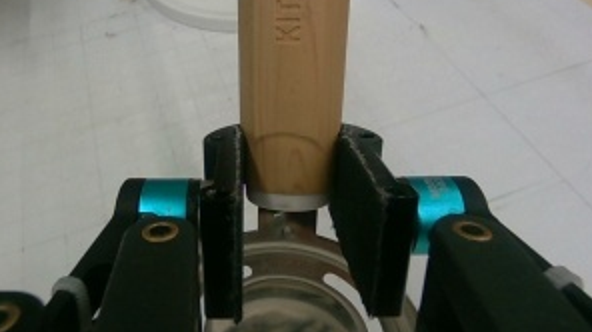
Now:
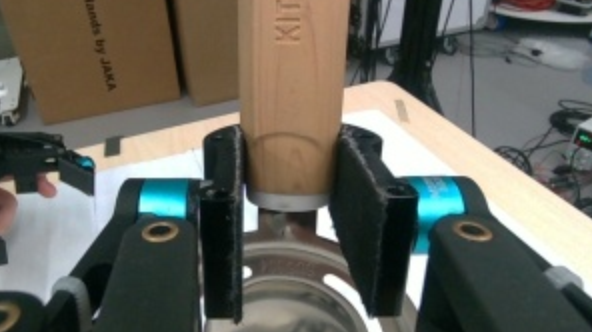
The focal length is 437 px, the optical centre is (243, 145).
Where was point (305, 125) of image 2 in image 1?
moved
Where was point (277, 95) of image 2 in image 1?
moved
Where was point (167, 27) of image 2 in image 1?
out of view
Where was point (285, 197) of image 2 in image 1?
moved
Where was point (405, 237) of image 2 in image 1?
on the gripper
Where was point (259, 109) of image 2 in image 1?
moved
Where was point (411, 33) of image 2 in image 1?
out of view
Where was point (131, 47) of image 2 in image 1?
out of view
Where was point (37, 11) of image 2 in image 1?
out of view
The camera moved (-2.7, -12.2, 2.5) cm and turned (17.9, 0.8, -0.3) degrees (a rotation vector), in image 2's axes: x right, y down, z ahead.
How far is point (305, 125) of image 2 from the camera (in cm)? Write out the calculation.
In image 1: it moved, so can't triangulate
Depth by eye ≈ 10.0 cm
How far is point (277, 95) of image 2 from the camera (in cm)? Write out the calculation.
In image 1: it moved, so can't triangulate
Depth by eye ≈ 9.8 cm
